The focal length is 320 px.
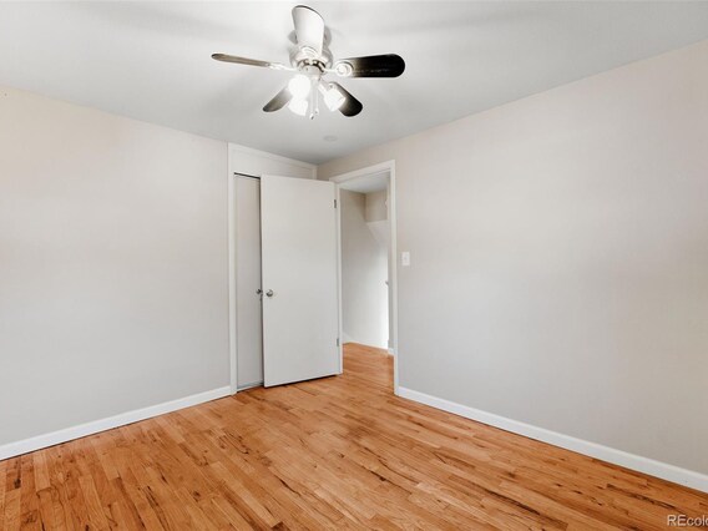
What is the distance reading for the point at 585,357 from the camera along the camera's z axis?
79.1 inches

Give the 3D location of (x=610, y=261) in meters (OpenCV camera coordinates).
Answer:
(1.53, -0.03, 1.92)

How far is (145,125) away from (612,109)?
3.26 meters

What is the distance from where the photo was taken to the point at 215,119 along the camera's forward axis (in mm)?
2466

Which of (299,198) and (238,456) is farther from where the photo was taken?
(299,198)

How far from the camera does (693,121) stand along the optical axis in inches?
67.0

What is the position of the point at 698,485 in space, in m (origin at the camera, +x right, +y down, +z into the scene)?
(1.78, 1.14, 1.67)

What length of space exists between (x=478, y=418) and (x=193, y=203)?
2916 mm

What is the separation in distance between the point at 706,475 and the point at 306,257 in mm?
3071

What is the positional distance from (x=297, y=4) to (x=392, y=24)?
1.47ft

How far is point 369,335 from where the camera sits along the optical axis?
5.01 metres

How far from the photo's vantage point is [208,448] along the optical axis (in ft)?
6.79

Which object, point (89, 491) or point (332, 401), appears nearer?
point (89, 491)

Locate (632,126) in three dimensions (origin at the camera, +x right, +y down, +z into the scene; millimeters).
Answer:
(1605, -800, 1855)

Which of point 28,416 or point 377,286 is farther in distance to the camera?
point 377,286

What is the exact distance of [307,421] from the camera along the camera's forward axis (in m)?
2.42

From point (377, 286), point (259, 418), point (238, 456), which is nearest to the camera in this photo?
point (238, 456)

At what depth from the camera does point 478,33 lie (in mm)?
1597

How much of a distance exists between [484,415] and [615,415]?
0.79m

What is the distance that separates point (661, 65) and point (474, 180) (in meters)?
1.12

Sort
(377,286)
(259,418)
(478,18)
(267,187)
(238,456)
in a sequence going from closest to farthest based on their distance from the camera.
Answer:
(478,18) < (238,456) < (259,418) < (267,187) < (377,286)

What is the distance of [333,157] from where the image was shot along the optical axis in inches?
136

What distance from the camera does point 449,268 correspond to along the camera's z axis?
2616 millimetres
